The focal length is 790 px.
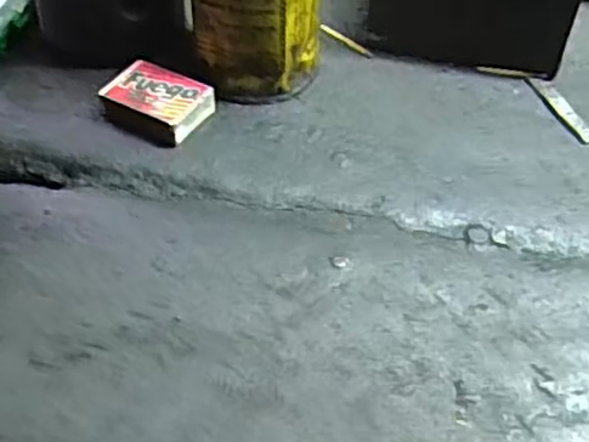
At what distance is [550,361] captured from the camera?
34.2cm

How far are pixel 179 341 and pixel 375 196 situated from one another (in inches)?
4.92

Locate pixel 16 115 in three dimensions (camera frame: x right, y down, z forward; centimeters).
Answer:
(-15.6, -5.9, 44.4)

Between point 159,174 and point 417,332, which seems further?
point 159,174

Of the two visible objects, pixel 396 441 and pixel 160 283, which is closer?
pixel 396 441

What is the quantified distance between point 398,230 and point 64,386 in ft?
0.558

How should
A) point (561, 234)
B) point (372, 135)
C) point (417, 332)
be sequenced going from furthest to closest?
point (372, 135) > point (561, 234) > point (417, 332)

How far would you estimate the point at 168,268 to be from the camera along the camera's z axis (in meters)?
0.376

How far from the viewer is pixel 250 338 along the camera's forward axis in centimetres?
35.3

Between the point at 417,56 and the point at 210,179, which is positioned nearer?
the point at 210,179

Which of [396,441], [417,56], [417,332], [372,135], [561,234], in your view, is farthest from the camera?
[417,56]

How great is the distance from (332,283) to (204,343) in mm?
64

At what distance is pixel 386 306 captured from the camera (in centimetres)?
36.0

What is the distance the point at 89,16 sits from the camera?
0.453m

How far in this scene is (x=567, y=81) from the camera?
1.565 feet

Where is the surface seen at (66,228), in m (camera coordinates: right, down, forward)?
(-0.112, 0.004, 0.390)

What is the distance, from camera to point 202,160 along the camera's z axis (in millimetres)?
422

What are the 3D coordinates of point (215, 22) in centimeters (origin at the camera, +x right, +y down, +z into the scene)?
(-4.3, -10.7, 42.3)

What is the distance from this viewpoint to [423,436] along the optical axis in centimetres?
32.0

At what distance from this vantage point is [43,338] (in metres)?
0.357

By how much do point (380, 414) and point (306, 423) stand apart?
0.099ft

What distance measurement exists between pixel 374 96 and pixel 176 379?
20.8 cm

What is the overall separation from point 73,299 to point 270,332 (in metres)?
0.093
